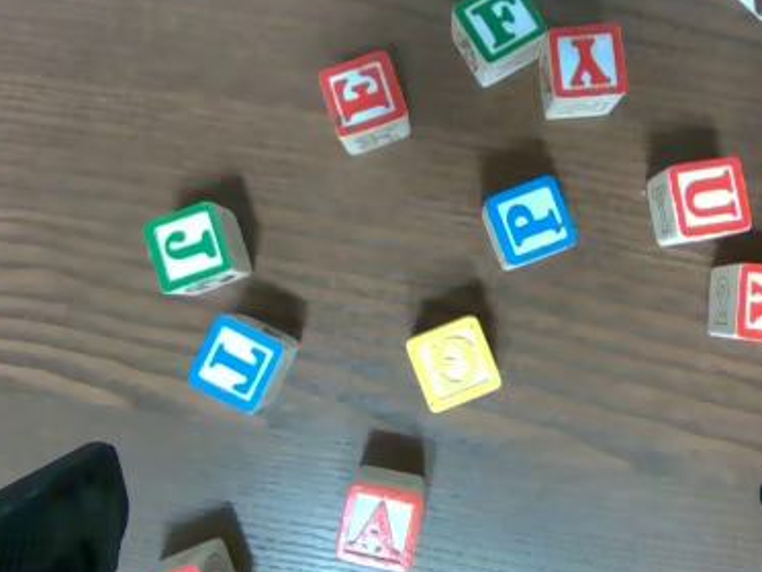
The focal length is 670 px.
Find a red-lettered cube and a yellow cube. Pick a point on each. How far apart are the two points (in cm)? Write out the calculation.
Red-lettered cube: pixel (358, 84), depth ~ 27.2 cm
Yellow cube: pixel (448, 350), depth ~ 26.2 cm
Difference in the image plane ~ 11.3 cm
Depth difference = 27.2 - 26.2 = 1.0 cm
Straight-line distance = sqrt(difference in the image plane**2 + depth difference**2) = sqrt(11.3**2 + 1.0**2) = 11.3 cm
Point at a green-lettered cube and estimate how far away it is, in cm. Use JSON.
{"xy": [195, 235], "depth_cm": 26.6}
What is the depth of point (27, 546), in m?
0.077
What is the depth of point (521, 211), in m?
0.267
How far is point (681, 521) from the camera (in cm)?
28.4
